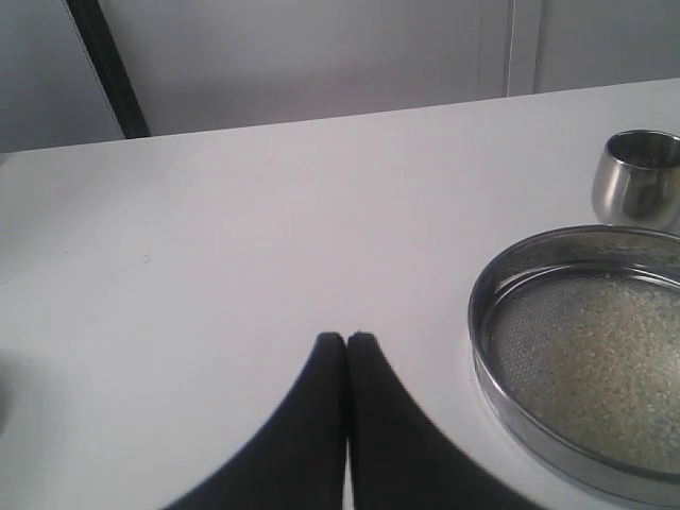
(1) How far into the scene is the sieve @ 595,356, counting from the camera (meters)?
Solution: ~0.36 meters
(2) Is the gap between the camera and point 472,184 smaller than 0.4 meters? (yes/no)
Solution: no
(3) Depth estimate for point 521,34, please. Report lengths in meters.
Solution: ~0.83 meters
